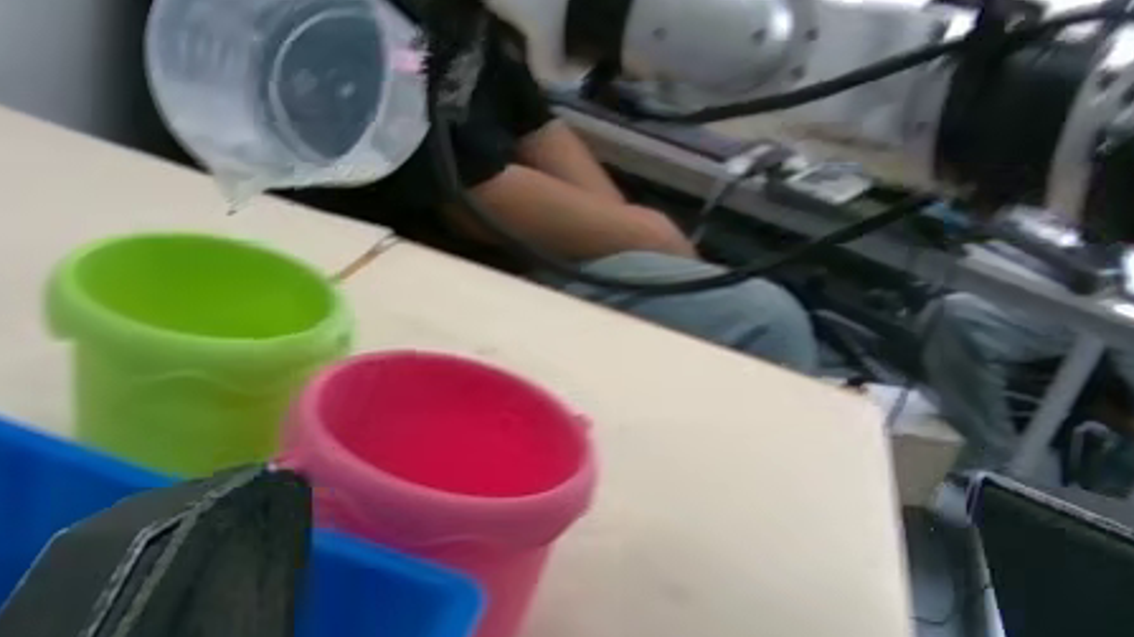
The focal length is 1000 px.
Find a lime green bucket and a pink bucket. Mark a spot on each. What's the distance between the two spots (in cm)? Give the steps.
Lime green bucket: at (153, 407), depth ≈ 36.3 cm
Pink bucket: at (435, 458), depth ≈ 38.6 cm
Gap in the image plane ≈ 10.1 cm
Depth gap = 38.6 − 36.3 = 2.3 cm
Straight-line distance = √(gap in the image plane² + depth gap²) = √(10.1² + 2.3²) = 10.4 cm
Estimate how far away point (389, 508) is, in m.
0.308
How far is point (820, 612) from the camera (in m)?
0.454
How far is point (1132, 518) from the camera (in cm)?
8.2
